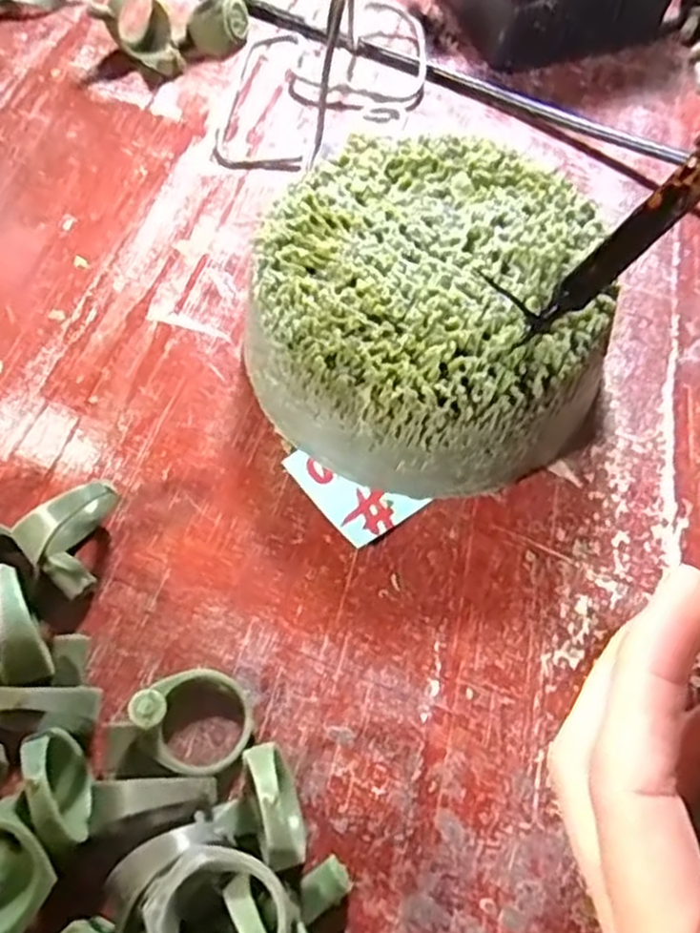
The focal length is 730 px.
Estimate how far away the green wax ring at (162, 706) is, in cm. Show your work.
Edge pixels: (129, 721), (254, 722)
Physical size ~ 3.0 cm
Size in pixels = sqrt((254 - 129)**2 + (722 - 721)**2) = 125 px
Depth = focal length * physical size / size in pixels = 730 * 3.0 / 125 = 17.5 cm
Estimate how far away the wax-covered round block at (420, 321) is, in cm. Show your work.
Edge pixels: (244, 319), (615, 319)
Physical size ~ 11.0 cm
Size in pixels = 615 - 244 = 371 px
Depth = focal length * physical size / size in pixels = 730 * 11.0 / 371 = 21.6 cm
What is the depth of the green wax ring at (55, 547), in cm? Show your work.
Edge pixels: (26, 558), (119, 497)
Physical size ~ 3.0 cm
Size in pixels = sqrt((119 - 26)**2 + (558 - 497)**2) = 111 px
Depth = focal length * physical size / size in pixels = 730 * 3.0 / 111 = 19.7 cm
